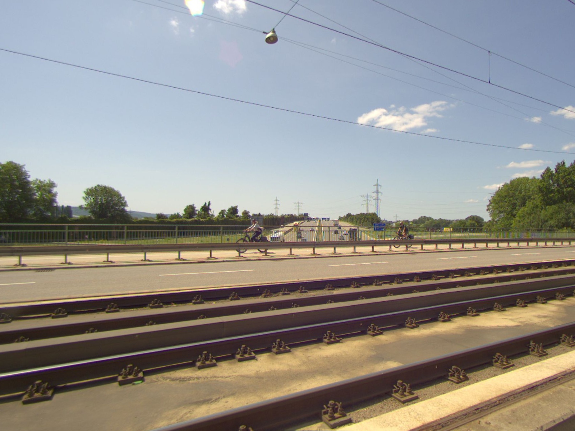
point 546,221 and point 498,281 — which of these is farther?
point 546,221

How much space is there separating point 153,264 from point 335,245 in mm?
11041

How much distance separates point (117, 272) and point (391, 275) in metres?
8.14

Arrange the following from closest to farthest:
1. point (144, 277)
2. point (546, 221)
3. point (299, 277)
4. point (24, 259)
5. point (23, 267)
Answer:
point (299, 277) → point (144, 277) → point (23, 267) → point (24, 259) → point (546, 221)

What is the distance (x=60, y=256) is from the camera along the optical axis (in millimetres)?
15051

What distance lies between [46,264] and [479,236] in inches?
977

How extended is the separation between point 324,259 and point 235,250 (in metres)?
5.32

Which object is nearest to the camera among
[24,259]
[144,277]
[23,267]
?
[144,277]

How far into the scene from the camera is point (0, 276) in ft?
34.9

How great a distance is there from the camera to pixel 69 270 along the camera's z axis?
1210cm

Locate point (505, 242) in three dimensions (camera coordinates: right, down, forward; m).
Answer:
(16.83, 1.98, 26.19)

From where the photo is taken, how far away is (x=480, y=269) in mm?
10533

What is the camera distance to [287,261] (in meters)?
14.4

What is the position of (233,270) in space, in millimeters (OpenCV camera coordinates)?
(-1674, 1687, 11301)

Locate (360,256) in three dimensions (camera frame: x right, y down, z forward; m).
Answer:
(3.41, 1.85, 16.28)

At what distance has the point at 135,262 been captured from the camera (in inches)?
548

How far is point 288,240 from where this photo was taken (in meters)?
17.4

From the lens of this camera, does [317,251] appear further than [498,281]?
Yes

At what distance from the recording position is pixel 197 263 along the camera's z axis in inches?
542

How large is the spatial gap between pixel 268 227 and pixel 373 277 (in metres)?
10.4

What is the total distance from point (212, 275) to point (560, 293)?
335 inches

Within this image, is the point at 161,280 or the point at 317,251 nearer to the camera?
the point at 161,280

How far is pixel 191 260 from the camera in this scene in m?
14.8
